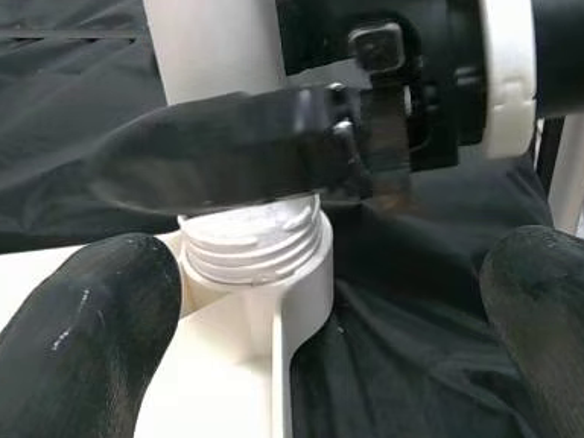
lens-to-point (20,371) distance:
0.06 meters.
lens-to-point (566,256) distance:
0.08 meters.
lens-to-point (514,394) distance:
0.20 meters.
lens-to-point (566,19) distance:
0.14 meters.
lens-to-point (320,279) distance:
0.22 meters.
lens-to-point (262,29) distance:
0.18 meters.
